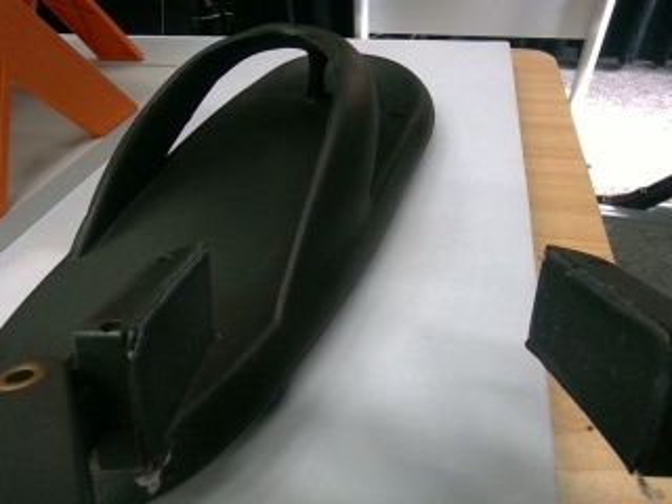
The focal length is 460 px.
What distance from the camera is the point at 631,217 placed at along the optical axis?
1.119m

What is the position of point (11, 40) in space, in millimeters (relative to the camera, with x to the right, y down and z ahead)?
(-139, -90, 191)

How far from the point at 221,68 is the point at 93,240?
96 millimetres

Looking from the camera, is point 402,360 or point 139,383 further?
point 402,360

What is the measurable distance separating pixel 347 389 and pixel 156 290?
85 millimetres

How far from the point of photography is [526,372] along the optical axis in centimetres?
14.6

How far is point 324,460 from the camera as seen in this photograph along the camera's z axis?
12.7cm

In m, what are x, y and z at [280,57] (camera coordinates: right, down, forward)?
(-0.045, -0.157, 0.366)

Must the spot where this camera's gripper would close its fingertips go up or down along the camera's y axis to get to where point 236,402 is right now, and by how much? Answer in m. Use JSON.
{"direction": "down", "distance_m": 0.032}

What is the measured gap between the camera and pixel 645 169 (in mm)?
1280

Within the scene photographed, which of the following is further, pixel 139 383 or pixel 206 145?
pixel 206 145

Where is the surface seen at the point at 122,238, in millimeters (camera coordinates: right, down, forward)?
(-78, -5, 165)

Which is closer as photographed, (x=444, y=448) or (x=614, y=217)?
(x=444, y=448)

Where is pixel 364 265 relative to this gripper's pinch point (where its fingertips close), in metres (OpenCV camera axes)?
(0.003, -0.002, 0.050)

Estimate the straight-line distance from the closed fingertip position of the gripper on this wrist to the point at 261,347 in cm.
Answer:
3.5

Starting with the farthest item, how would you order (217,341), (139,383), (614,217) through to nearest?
1. (614,217)
2. (217,341)
3. (139,383)

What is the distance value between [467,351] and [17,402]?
130 mm

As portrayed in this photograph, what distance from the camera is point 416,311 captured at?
166 mm

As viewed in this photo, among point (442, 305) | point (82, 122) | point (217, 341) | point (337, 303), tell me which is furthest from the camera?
point (82, 122)

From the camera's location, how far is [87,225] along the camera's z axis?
16.1 cm

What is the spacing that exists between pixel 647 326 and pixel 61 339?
0.420ft

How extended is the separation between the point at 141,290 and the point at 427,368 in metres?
0.101

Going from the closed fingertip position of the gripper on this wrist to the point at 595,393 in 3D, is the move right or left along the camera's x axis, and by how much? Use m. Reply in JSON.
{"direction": "right", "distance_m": 0.040}

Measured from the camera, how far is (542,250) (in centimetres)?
21.1

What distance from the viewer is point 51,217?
0.709 ft

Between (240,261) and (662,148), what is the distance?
5.218 feet

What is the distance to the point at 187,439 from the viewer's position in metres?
0.102
